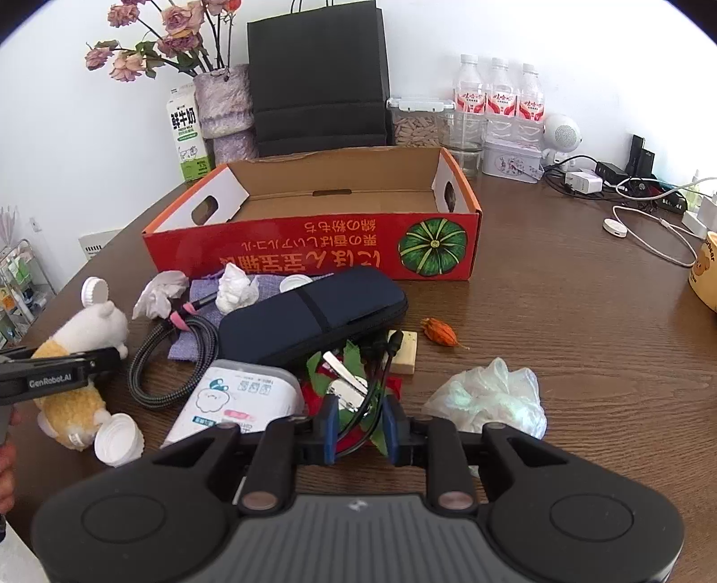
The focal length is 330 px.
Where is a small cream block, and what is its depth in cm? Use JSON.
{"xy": [403, 352], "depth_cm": 22.7}
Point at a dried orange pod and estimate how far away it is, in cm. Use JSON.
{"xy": [442, 334], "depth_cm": 23.8}
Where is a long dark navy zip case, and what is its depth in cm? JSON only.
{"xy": [314, 314], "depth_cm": 22.7}
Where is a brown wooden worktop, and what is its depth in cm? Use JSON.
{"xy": [560, 323], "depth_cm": 25.1}
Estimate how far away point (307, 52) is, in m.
0.437
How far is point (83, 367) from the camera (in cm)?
17.5
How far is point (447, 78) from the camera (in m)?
0.514
